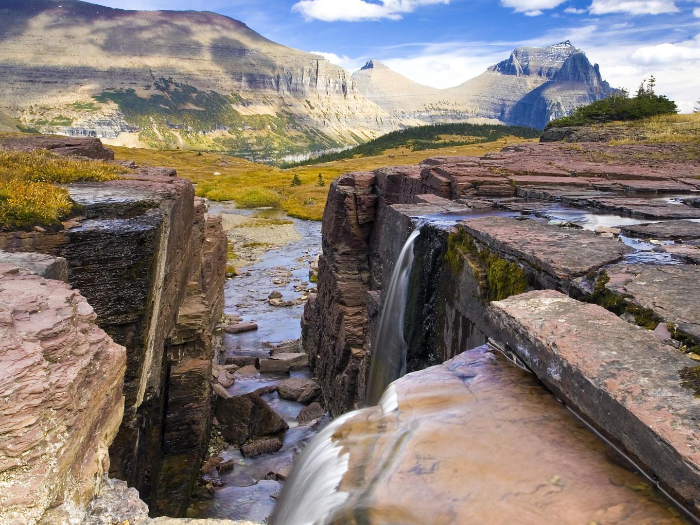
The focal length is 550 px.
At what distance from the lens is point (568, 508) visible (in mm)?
2254

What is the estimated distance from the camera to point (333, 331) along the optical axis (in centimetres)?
1332

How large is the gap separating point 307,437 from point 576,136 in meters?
16.4

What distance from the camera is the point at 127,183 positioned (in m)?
8.88

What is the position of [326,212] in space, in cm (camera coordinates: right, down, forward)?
(-64, -135, 1491)

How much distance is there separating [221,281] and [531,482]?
17.6 metres

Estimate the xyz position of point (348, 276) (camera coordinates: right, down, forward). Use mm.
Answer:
(-37, 341, 13072)

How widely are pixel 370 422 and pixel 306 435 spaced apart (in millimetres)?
9263

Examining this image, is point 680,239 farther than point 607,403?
Yes

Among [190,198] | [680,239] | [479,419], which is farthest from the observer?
[190,198]

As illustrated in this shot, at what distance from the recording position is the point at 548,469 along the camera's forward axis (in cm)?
251

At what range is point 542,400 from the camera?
3074 millimetres

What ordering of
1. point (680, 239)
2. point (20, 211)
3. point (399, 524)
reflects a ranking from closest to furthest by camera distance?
1. point (399, 524)
2. point (680, 239)
3. point (20, 211)

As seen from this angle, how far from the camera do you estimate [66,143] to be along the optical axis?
13.7 m

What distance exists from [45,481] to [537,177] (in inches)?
365

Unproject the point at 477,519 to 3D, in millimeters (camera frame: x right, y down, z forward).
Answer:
(530, 1071, 2282)

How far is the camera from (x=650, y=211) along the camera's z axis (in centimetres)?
678

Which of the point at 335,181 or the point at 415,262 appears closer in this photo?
the point at 415,262

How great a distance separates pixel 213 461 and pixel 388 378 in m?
4.94

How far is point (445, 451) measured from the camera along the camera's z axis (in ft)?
9.01

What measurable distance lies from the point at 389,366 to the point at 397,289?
1176 mm

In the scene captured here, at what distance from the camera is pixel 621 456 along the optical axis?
2555 millimetres

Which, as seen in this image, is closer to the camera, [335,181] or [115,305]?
[115,305]
